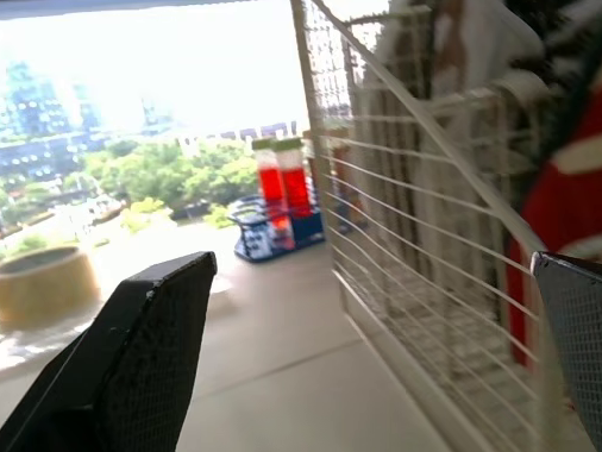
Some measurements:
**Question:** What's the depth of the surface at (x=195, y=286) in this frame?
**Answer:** Roughly 3.4 inches.

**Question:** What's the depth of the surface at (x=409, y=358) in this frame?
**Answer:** Roughly 9.4 inches.

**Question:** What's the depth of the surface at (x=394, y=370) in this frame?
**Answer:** Roughly 9.6 inches.

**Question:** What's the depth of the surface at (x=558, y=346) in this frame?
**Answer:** Roughly 3.5 inches.

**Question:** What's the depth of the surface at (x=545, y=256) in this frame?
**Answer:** Roughly 3.8 inches.

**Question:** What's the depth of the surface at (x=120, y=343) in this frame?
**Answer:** Roughly 2.6 inches.

